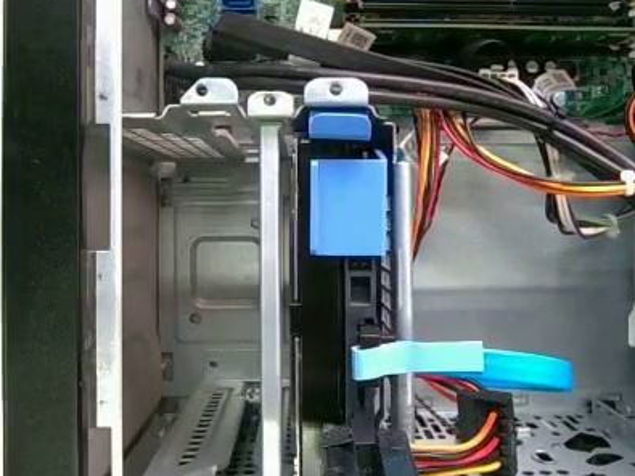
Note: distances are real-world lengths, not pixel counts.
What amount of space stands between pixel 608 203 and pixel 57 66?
274 mm

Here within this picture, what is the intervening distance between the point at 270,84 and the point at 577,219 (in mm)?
154

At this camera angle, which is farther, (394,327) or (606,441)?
(606,441)

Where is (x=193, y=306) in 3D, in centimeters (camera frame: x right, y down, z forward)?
(-6.2, 3.4, 32.4)

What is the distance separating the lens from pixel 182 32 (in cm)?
30.7

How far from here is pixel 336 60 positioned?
24.1 cm

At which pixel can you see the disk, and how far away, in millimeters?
(344, 293), 177 millimeters

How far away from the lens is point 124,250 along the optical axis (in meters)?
0.26

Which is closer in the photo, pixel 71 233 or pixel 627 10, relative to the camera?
pixel 71 233

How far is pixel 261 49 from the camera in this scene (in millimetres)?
249

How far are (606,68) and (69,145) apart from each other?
0.27 meters

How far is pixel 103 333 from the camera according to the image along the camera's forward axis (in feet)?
0.53

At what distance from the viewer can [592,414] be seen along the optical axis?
321 millimetres

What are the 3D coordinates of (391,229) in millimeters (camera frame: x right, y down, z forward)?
(21, -3, 184)

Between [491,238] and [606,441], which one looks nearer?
[606,441]

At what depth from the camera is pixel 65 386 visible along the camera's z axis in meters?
0.15

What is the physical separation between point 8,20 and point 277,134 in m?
0.07

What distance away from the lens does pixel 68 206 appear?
0.15 m
